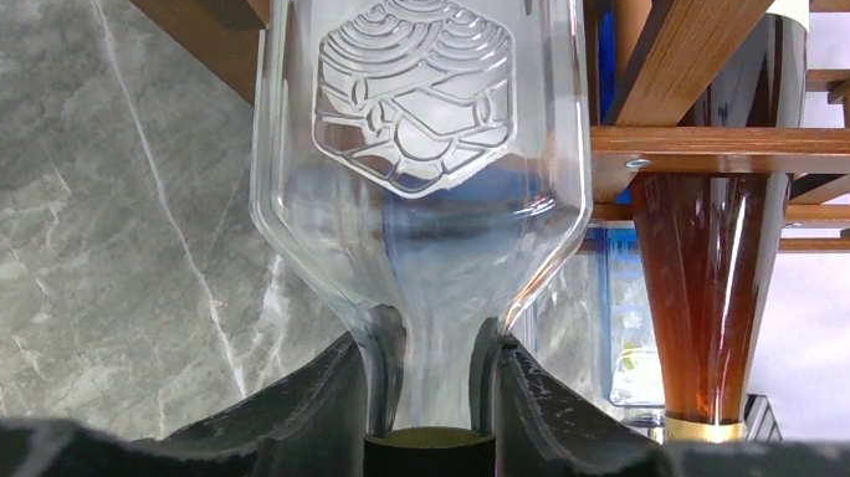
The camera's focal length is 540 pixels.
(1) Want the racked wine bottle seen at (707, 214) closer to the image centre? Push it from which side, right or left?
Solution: Right.
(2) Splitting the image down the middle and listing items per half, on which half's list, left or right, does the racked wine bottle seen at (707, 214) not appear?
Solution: Left.
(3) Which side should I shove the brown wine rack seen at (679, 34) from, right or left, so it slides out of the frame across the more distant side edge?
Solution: Right.
